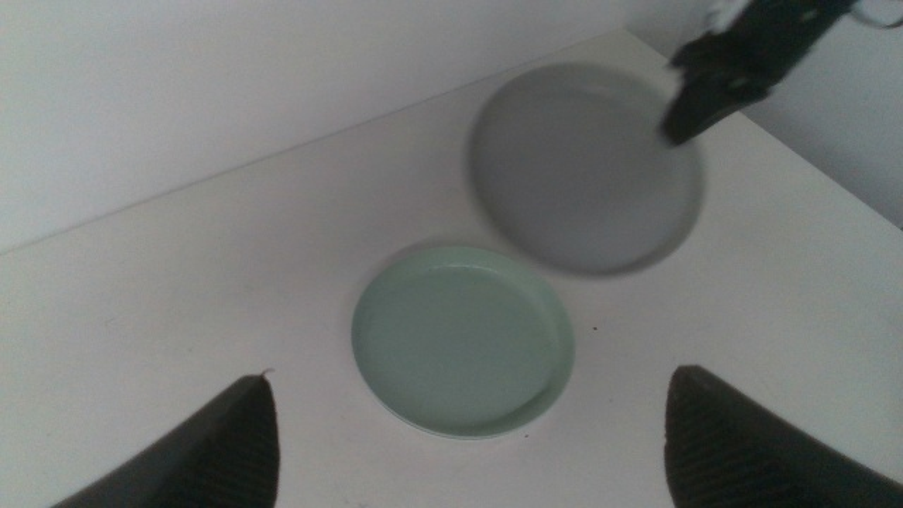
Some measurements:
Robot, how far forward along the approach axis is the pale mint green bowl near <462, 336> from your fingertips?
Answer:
Roughly 37.6 cm ahead of the tips.
